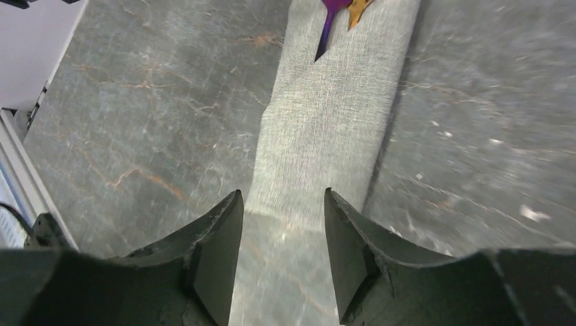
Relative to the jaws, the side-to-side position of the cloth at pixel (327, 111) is 30 mm to the right.
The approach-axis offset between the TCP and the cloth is 75 mm.
